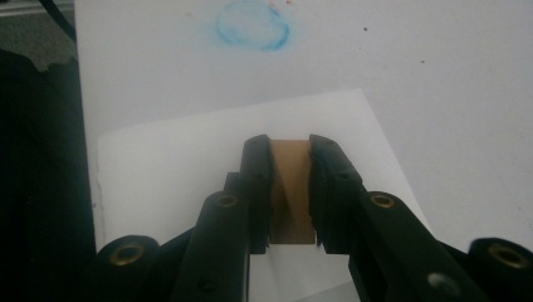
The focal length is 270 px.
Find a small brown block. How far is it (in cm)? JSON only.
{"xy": [291, 227], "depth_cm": 9.4}
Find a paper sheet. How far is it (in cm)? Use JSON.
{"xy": [167, 160], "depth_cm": 13.5}
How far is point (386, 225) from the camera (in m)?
0.064
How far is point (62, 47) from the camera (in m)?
0.904
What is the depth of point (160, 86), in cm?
15.2
